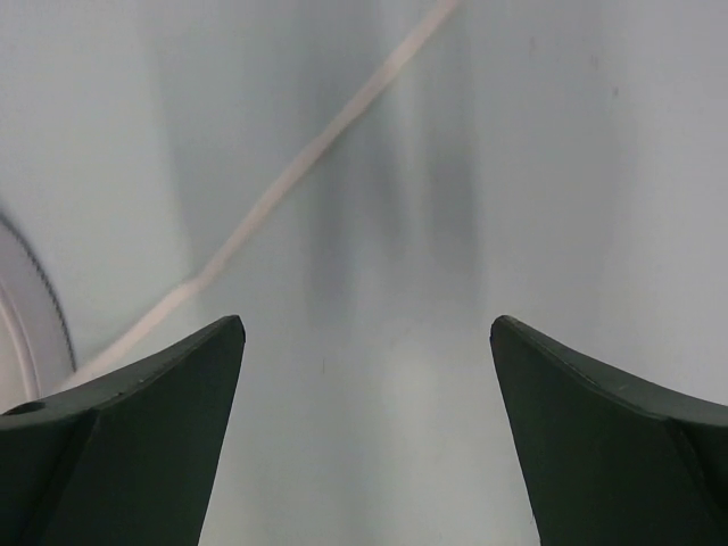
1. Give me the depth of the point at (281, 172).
approx. 22.3 centimetres
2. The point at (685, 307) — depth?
approx. 21.4 centimetres
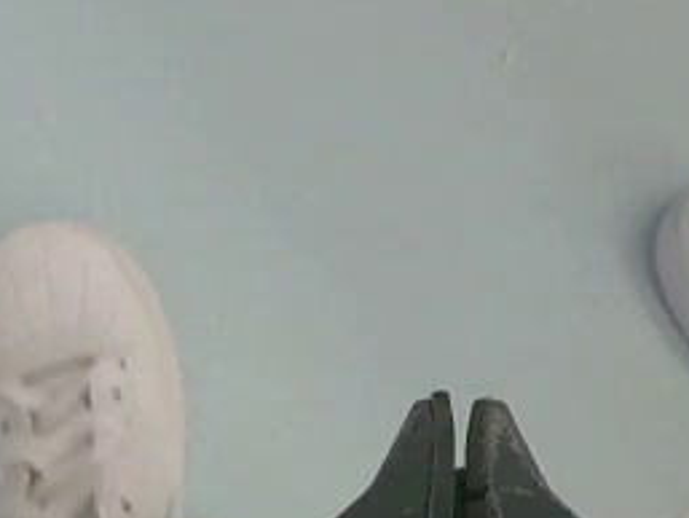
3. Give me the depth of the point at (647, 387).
approx. 47.8 centimetres
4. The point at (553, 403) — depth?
approx. 47.3 centimetres
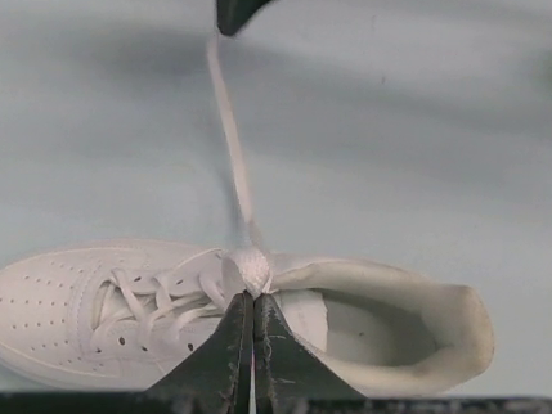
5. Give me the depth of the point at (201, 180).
approx. 37.4 centimetres
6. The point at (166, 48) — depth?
approx. 41.7 centimetres
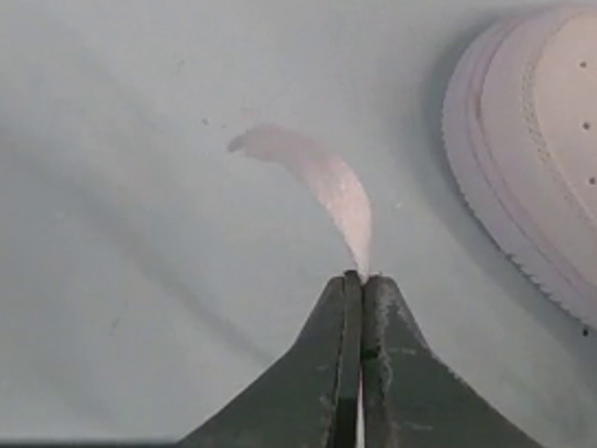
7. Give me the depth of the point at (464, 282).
approx. 28.9 centimetres
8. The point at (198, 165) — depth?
approx. 27.1 centimetres
